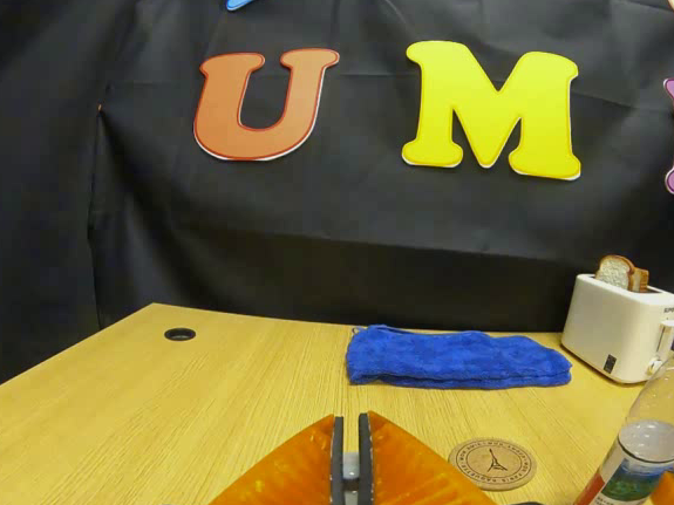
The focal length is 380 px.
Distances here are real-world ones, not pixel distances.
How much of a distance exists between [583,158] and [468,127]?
0.759 feet

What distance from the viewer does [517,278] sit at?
61.9 centimetres

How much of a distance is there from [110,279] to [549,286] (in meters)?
0.921

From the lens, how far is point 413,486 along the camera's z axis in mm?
84

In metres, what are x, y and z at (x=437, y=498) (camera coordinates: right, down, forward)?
(0.026, 0.074, 0.077)

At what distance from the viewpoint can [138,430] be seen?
0.985ft

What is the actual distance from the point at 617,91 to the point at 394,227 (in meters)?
0.574

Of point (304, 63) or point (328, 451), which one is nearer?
point (328, 451)

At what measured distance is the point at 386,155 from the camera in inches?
25.29

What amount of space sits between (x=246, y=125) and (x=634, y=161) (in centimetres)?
77.0

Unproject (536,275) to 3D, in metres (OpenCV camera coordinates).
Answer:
(0.362, 0.046, 0.612)

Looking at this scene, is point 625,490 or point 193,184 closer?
point 625,490

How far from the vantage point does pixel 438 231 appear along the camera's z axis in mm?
629

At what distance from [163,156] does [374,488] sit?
784mm

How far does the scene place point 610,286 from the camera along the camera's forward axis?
48.4 centimetres

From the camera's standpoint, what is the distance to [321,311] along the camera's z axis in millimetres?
688

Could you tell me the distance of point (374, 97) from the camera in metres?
0.644

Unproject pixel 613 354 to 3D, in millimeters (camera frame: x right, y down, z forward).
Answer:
(420, 174, 437)

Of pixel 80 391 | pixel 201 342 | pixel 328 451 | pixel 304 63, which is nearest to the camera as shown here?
pixel 328 451

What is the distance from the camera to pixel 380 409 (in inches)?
15.81

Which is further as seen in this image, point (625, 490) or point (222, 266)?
point (222, 266)

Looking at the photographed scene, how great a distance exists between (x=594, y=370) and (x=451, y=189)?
435 millimetres

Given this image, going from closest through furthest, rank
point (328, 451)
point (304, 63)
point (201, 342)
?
point (328, 451)
point (201, 342)
point (304, 63)
